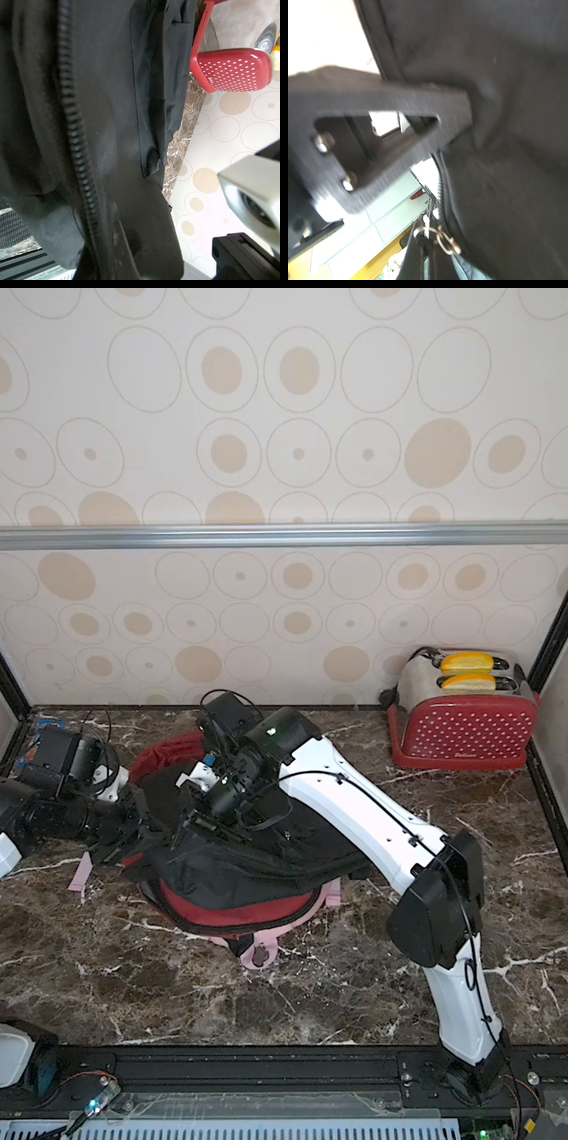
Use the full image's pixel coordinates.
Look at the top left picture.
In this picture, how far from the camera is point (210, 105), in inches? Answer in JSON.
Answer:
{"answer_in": 32.7}
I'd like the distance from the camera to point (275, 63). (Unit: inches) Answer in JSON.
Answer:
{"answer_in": 20.4}
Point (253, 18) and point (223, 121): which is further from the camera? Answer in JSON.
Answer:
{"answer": "point (223, 121)"}
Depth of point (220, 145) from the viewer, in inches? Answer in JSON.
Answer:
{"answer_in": 31.0}
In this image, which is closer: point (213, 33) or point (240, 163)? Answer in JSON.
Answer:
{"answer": "point (240, 163)"}
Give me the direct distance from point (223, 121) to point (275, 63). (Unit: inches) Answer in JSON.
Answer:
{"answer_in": 11.9}
